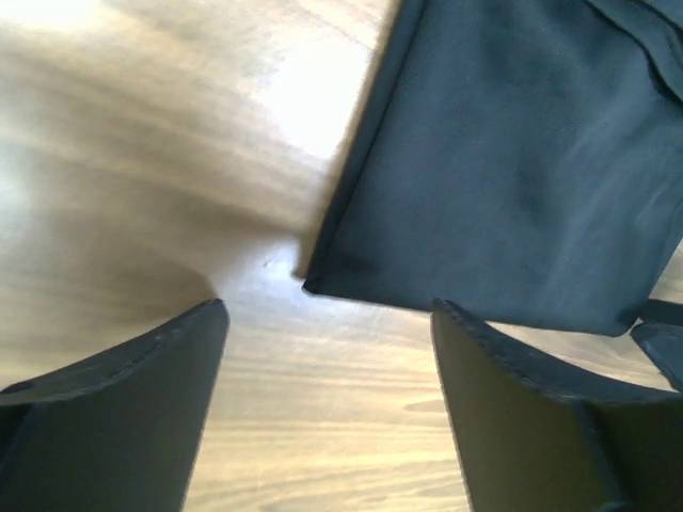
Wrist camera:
- the black cloth at 510,189 distance to camera: 0.199 metres
- gripper lateral delta to the black cloth at 510,189: 0.085 metres right
